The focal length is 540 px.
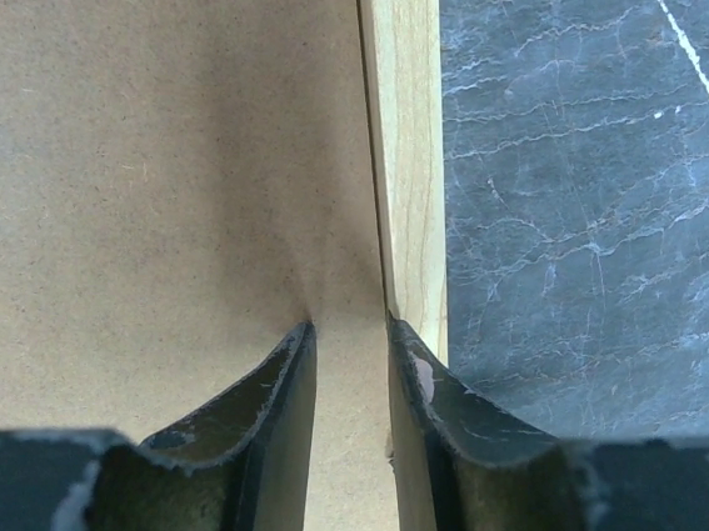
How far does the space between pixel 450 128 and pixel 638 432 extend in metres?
0.177

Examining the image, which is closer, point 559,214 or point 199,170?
point 199,170

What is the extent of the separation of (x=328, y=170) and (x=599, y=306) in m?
0.118

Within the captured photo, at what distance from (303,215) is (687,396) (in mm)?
202

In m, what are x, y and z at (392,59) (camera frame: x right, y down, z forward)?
(0.009, -0.047, 0.122)

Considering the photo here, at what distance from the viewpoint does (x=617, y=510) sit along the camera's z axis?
0.031 m

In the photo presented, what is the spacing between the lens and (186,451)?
0.221ft

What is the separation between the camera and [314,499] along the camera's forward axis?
0.185 meters

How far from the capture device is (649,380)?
0.731 feet

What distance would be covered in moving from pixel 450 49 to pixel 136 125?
0.077 m

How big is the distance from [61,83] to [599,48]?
0.134 m

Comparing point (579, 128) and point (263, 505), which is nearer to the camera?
point (263, 505)

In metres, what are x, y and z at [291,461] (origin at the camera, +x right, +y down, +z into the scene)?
(-0.011, 0.034, 0.094)

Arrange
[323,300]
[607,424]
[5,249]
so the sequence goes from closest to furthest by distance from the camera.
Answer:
[5,249] → [323,300] → [607,424]

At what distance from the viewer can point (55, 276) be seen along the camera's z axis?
4.94 inches

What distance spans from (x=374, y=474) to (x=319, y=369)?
0.053 metres

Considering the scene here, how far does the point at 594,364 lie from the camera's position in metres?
0.207

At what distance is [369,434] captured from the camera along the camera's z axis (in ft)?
0.580

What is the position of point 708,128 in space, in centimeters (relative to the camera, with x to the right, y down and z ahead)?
(11.3, -4.4, 17.0)

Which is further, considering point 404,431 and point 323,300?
point 323,300

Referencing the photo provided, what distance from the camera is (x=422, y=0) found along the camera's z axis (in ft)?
0.400

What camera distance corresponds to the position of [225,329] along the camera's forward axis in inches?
5.68

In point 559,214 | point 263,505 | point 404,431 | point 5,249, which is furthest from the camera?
point 559,214
